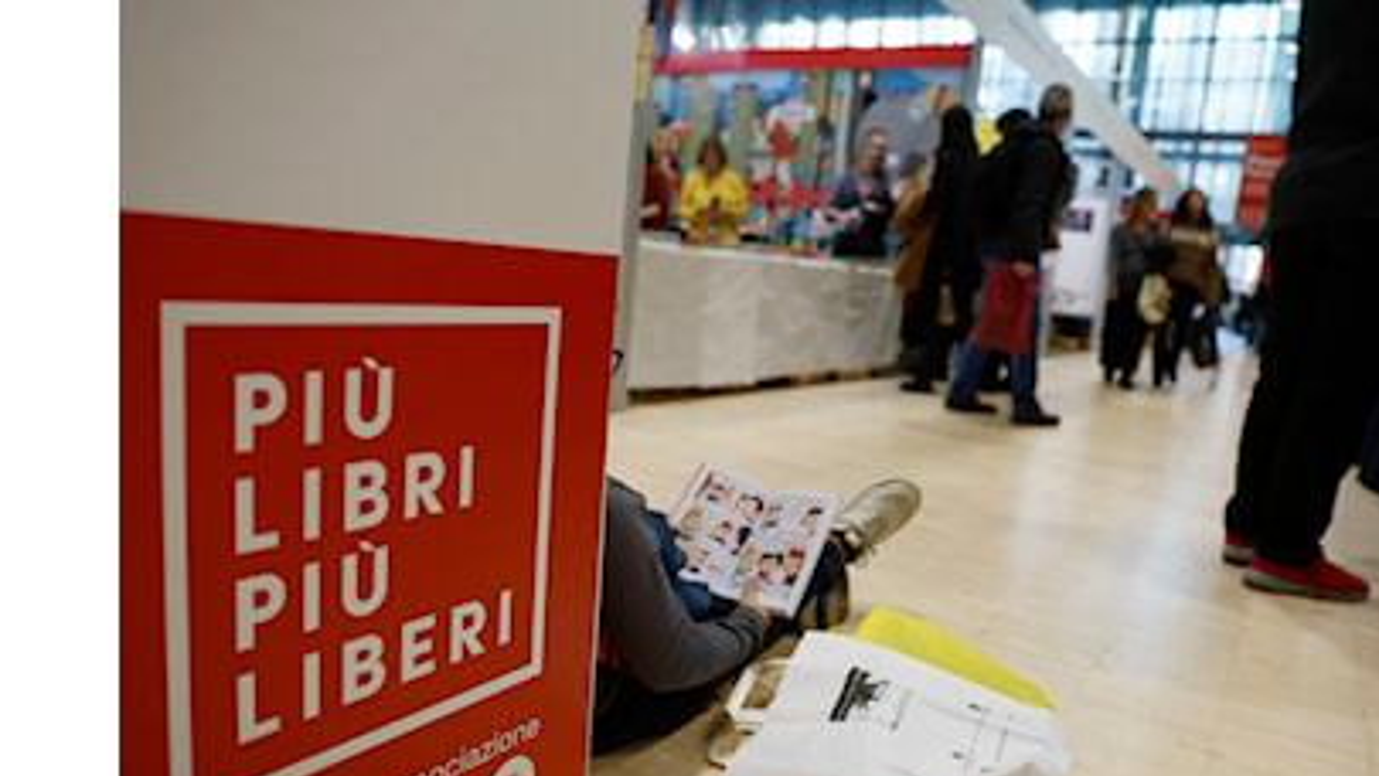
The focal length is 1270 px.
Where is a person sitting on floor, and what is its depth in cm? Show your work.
Location: (713, 644)
Endpoints: (594, 679), (917, 498)
Size in pixels = sqrt((917 - 594)^2 + (679 - 498)^2) = 370 px
Actual size ≈ 59.2 cm
Distance = focal length * actual size / size in pixels = 1270 * 59.2 / 370 = 203.2 cm
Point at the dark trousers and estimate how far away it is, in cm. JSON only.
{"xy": [1329, 369], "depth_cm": 308.5}
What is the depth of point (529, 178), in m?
1.56
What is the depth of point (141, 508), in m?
1.30
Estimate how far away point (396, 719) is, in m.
1.54
